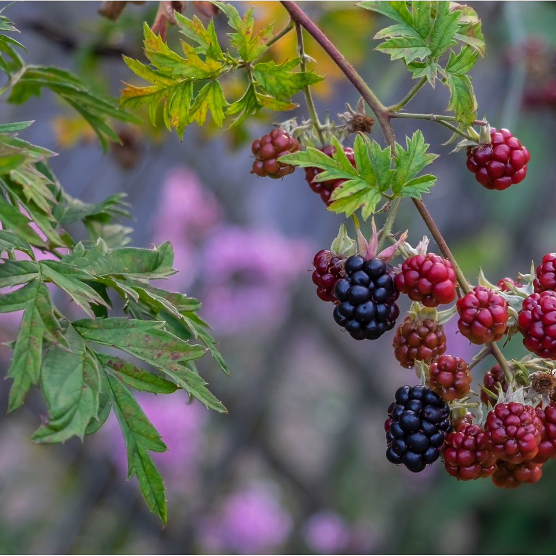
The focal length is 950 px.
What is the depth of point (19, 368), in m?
0.213
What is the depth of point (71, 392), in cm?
21.6
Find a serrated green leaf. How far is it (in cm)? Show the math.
Location: (140, 446)
Opposite edges: (111, 375), (165, 523)
Size in pixels = √((165 - 111)² + (523 - 375)²) = 158 px
Actual size ≈ 3.7 cm
Distance from the camera = focal length · actual size / size in pixels = 950 · 3.7 / 158 = 22.2 cm
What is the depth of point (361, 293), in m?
0.226
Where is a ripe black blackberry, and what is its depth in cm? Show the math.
Location: (416, 427)
Opposite edges: (410, 469), (423, 386)
Size in pixels = √((423 - 410)² + (469 - 386)²) = 84 px
Actual size ≈ 2.1 cm
Distance from the camera = focal length · actual size / size in pixels = 950 · 2.1 / 84 = 23.8 cm
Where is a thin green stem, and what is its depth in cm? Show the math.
Location: (306, 87)
Opposite edges: (292, 19), (319, 142)
Size in pixels = √((319 - 292)² + (142 - 19)²) = 126 px
Actual size ≈ 3.2 cm
Distance from the camera = focal length · actual size / size in pixels = 950 · 3.2 / 126 = 24.1 cm
